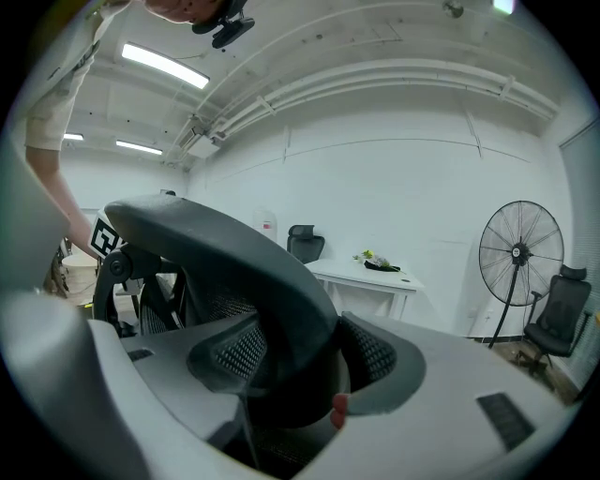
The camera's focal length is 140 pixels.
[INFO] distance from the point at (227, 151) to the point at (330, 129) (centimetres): 271.1
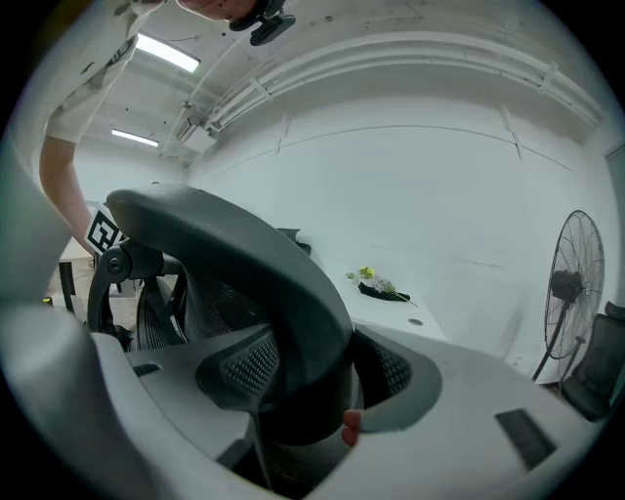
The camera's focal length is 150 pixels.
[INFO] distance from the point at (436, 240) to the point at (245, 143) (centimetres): 313.6
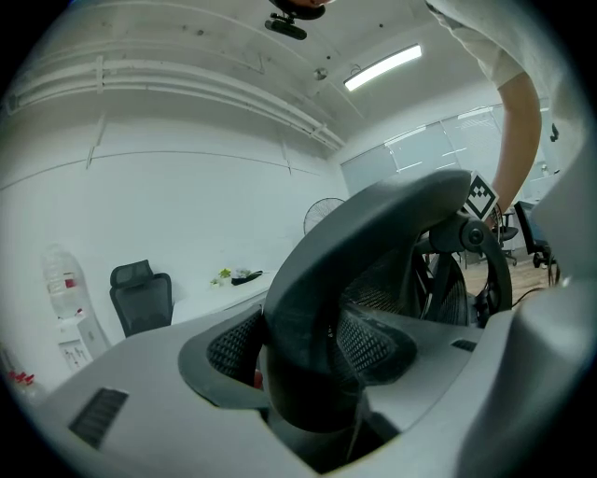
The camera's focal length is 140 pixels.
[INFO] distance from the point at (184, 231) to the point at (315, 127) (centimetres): 271.3
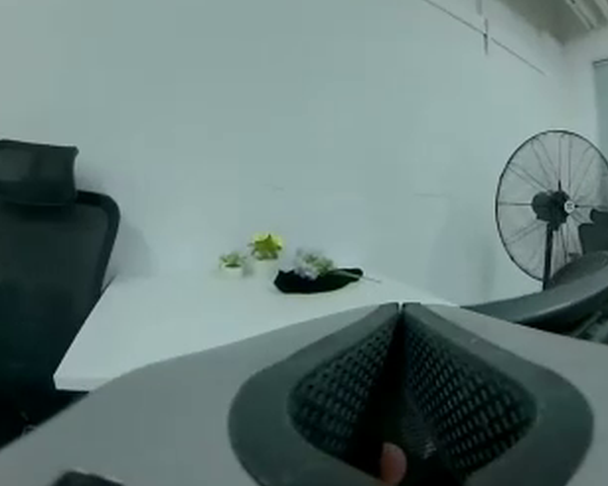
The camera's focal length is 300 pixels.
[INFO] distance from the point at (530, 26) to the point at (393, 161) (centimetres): 207.0
